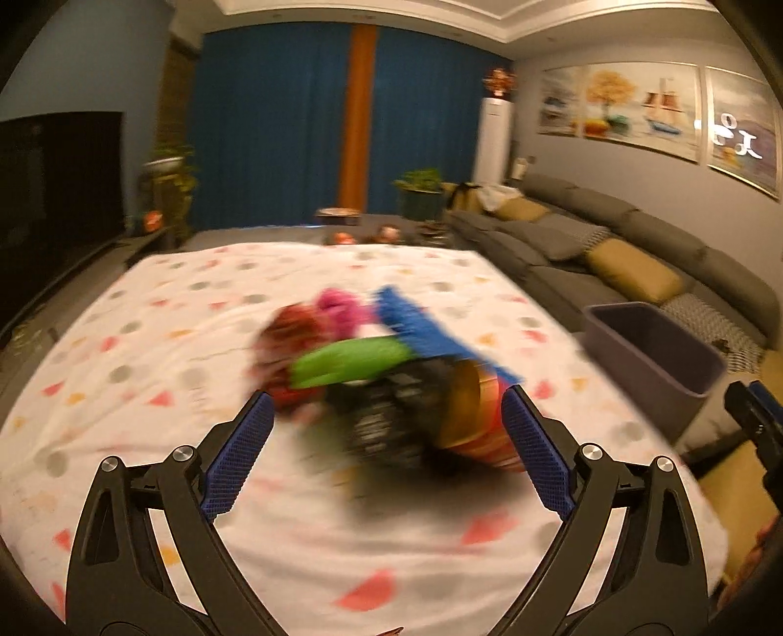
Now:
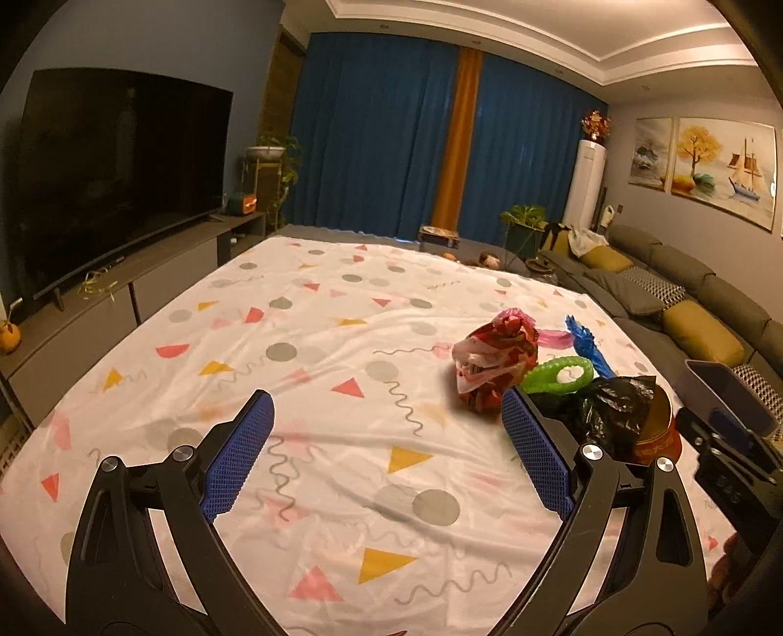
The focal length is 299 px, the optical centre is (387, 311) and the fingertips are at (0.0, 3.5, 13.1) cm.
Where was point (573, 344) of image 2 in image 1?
[386, 320]
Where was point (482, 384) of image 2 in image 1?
[267, 381]
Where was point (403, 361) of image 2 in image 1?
[216, 364]
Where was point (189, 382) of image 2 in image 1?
[59, 414]
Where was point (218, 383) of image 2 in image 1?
[75, 411]
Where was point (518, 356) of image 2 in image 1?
[305, 345]
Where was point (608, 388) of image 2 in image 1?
[400, 374]
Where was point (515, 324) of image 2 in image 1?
[282, 314]
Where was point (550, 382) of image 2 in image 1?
[323, 373]
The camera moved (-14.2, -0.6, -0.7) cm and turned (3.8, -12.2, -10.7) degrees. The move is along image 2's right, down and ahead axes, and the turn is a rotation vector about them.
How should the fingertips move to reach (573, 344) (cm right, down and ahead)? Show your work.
Same point in image 1: (386, 320)
Lens distortion: too large to triangulate
Estimated depth ~ 25.5 cm
Right of the camera ~ 18.5 cm
Down from the camera ~ 3.2 cm
Offset = (right, down, depth) - fingertips = (18.5, 3.2, 25.5) - (0.0, 3.5, 13.1) = (18.5, -0.3, 12.4) cm
Between the fingers? no
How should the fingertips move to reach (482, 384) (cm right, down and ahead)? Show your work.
Same point in image 1: (267, 381)
Lens distortion: too large to triangulate
Estimated depth ~ 24.1 cm
Right of the camera ~ 8.1 cm
Down from the camera ~ 6.2 cm
Offset = (right, down, depth) - fingertips = (8.1, 6.2, 24.1) - (0.0, 3.5, 13.1) = (8.1, 2.7, 11.0) cm
Between the fingers? no
